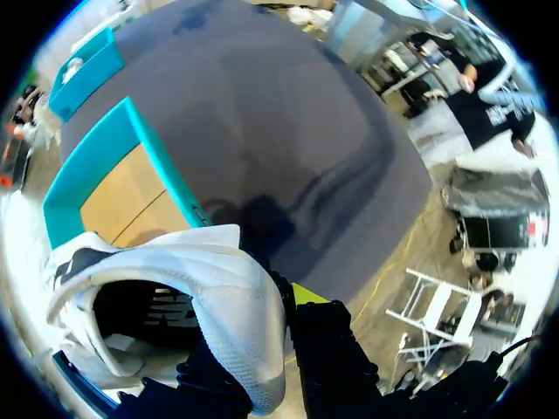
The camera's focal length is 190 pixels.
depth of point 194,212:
231 millimetres
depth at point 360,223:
404 millimetres
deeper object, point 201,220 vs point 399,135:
Point 399,135
